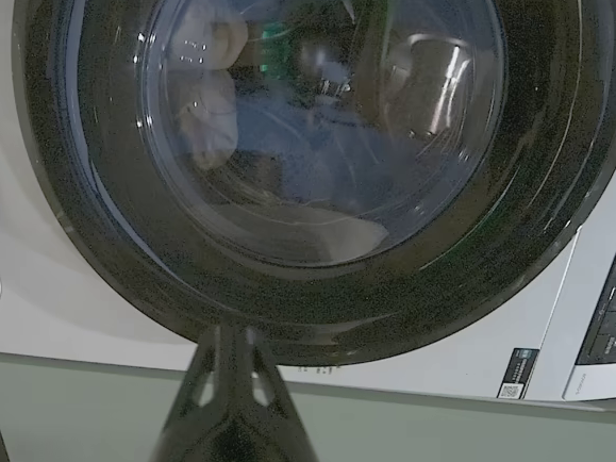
(1) between point <372, 97> and point <132, 431> which is further from camera
Solution: point <132, 431>
(2) How much distance separates the camera from point <499, 276>? Use centimeters.
Solution: 46.6
(3) Where along the depth axis is point <420, 308>, counting from the camera? Use centimeters.
Solution: 48.1
(4) Quick one: depth of point <139, 116>? Use centimeters.
Solution: 45.3
(5) depth of point <121, 311>
Use centimeters.
Solution: 53.5
